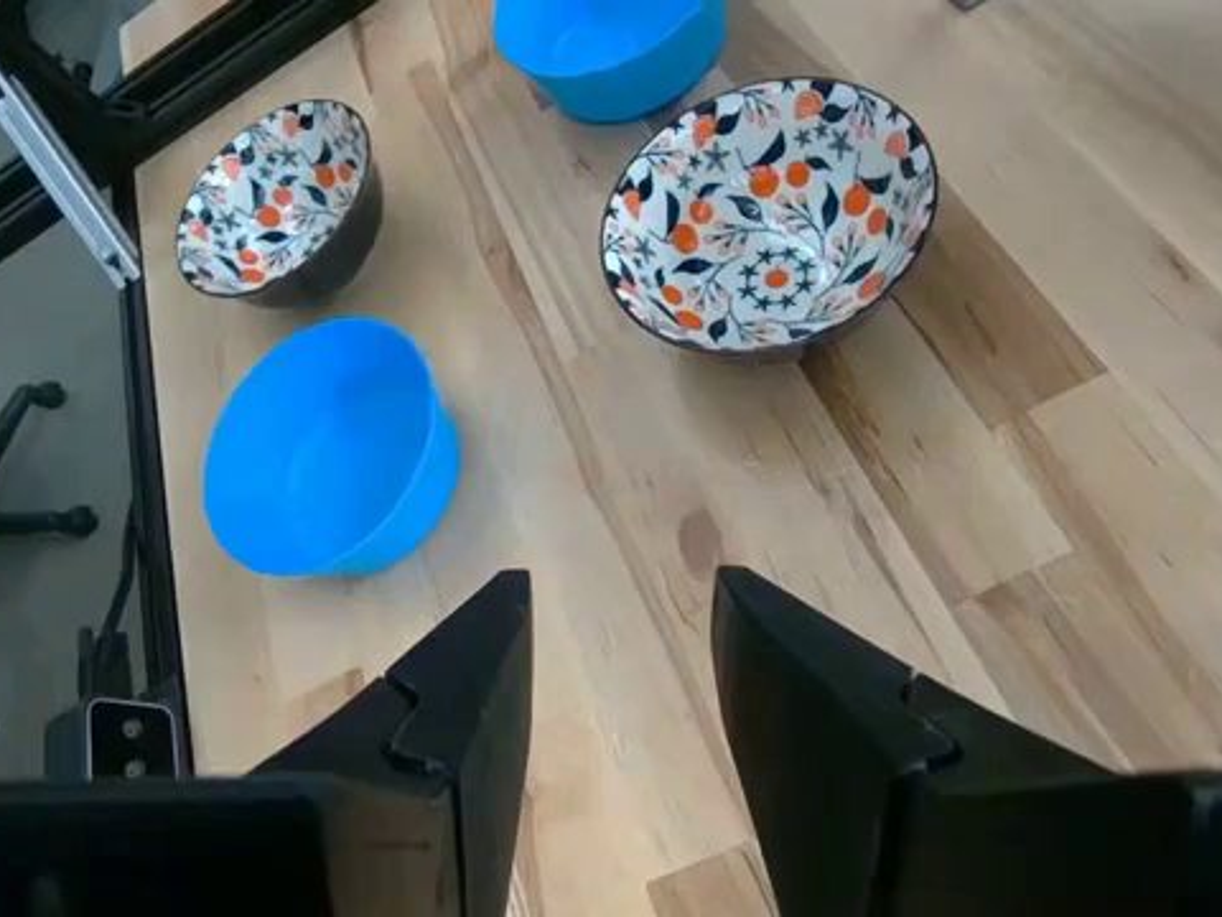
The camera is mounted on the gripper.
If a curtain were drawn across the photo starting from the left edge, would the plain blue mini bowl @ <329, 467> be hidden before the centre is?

yes

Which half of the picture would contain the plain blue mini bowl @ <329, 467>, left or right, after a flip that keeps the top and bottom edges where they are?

right

